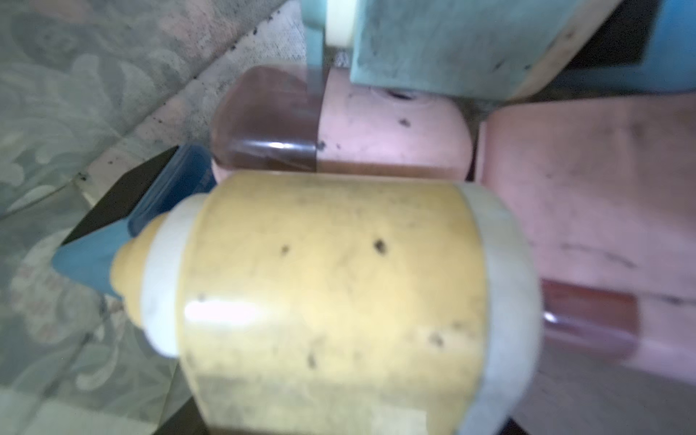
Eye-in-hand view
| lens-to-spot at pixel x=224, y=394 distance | 49 mm |
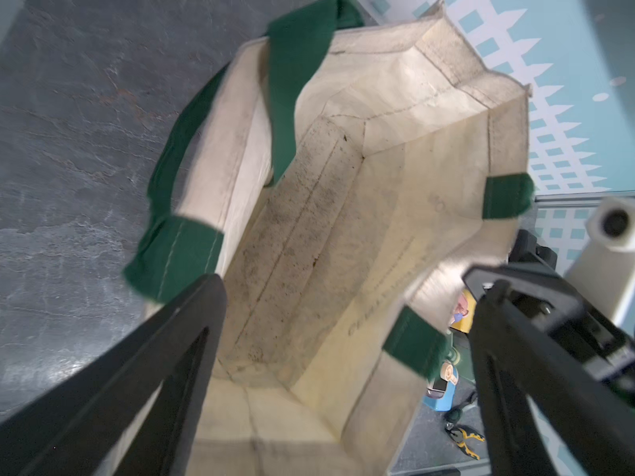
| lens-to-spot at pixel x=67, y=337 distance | 247 mm |
